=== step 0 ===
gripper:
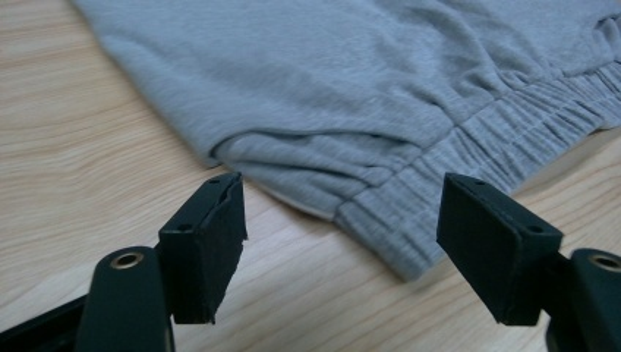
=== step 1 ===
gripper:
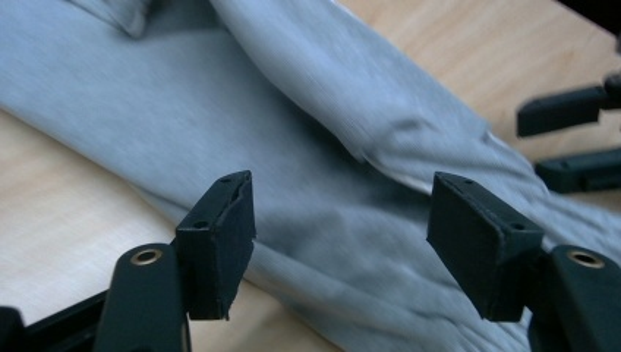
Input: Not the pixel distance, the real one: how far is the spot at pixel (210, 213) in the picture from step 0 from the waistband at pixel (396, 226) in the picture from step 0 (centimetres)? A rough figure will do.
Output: around 9 centimeters
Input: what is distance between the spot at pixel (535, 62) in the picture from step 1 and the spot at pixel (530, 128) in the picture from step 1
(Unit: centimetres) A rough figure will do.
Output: around 13 centimeters
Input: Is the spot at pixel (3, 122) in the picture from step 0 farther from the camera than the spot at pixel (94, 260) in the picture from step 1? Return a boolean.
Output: true
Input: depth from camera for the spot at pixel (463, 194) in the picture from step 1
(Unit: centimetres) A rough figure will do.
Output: around 8 centimeters
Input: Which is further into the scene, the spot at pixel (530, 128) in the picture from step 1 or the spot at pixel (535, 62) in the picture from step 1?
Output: the spot at pixel (535, 62) in the picture from step 1
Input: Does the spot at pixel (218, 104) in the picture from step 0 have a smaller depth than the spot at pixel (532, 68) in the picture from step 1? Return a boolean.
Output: true
